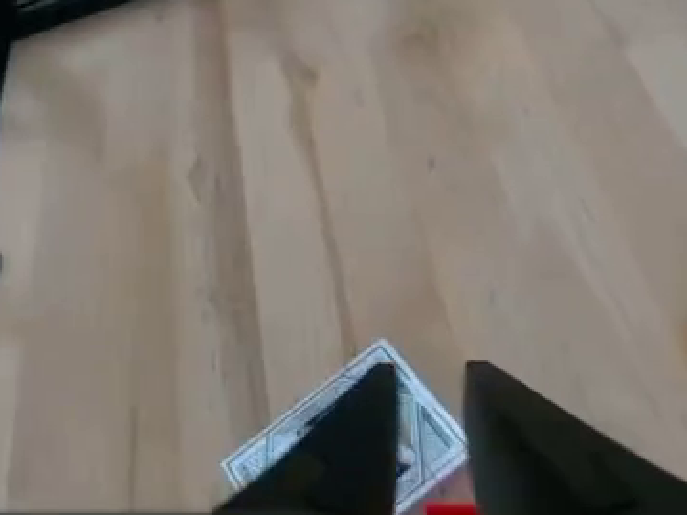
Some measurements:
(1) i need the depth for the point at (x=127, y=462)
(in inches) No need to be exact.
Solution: 12
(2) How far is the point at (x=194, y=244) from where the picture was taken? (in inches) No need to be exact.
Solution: 14
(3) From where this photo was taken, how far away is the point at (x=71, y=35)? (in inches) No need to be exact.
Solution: 20
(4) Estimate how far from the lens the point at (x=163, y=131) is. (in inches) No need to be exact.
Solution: 16
